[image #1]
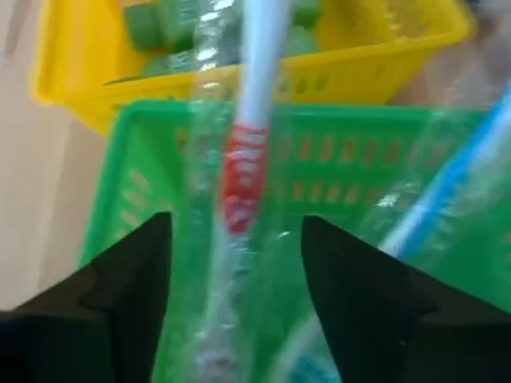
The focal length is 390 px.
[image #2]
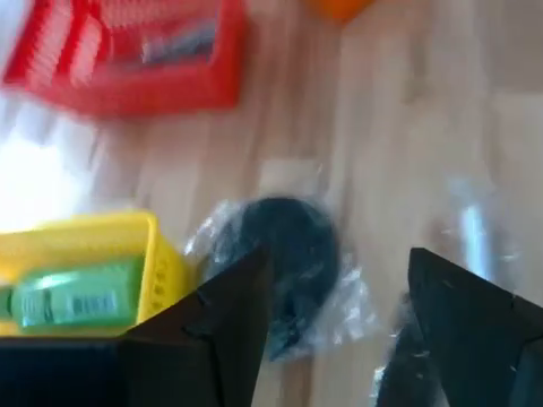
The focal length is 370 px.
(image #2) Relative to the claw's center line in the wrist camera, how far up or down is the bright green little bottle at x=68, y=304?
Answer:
Down 6 centimetres.
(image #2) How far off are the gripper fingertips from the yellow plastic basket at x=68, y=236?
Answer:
15 centimetres.
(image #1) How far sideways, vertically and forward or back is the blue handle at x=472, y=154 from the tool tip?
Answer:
Right 7 centimetres, up 2 centimetres, forward 1 centimetre.
